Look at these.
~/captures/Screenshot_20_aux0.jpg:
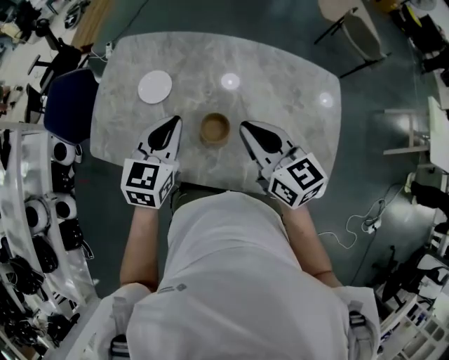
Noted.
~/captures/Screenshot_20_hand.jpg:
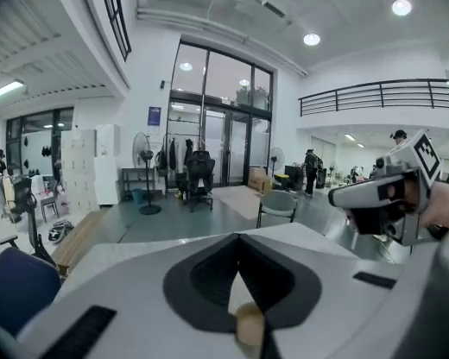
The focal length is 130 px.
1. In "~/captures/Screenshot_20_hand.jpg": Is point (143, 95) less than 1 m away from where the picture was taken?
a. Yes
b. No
b. No
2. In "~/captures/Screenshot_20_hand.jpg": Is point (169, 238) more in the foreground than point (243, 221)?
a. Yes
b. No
a. Yes
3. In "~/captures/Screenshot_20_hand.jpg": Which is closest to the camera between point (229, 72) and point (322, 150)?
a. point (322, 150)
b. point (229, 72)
b. point (229, 72)
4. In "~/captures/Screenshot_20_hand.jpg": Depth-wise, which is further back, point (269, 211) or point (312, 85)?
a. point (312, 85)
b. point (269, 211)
a. point (312, 85)
